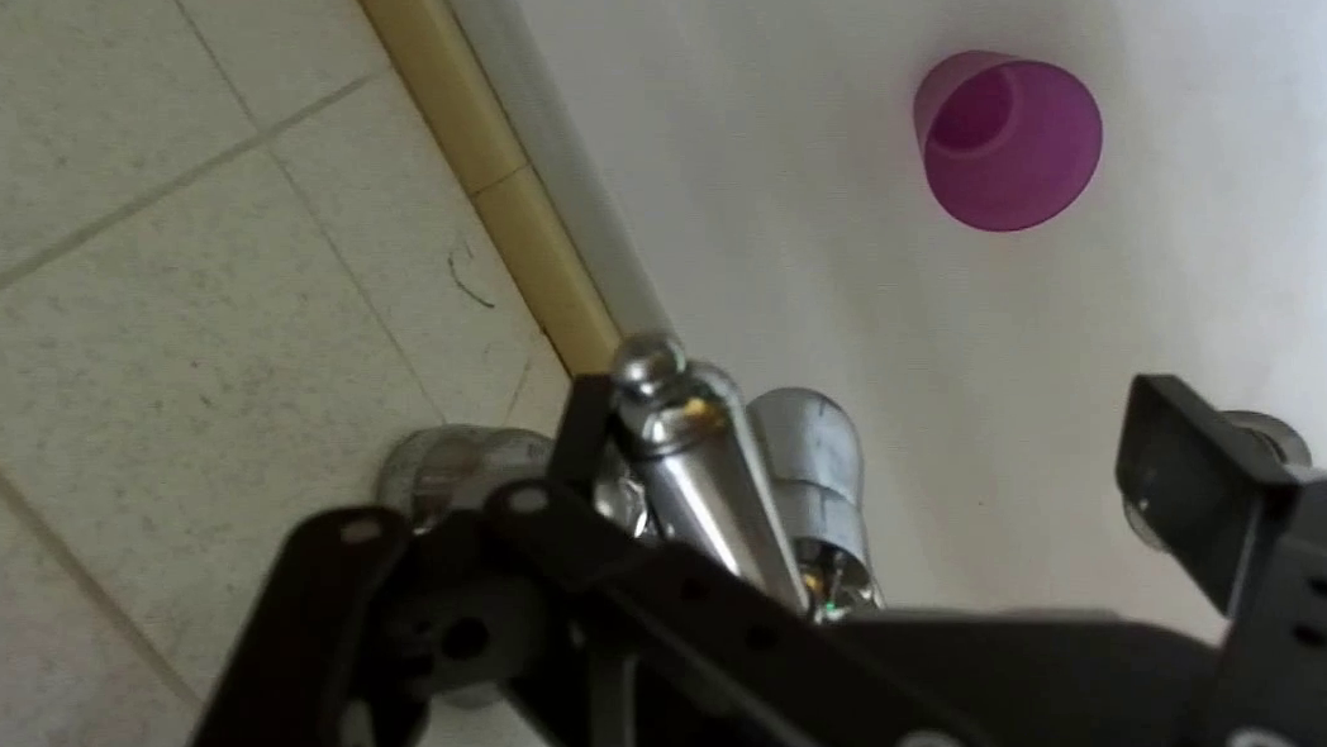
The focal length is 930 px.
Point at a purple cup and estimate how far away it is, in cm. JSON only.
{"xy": [1008, 117], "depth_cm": 40.3}
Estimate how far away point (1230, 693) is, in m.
0.074
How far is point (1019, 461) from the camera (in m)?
0.571
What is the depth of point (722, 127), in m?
0.491
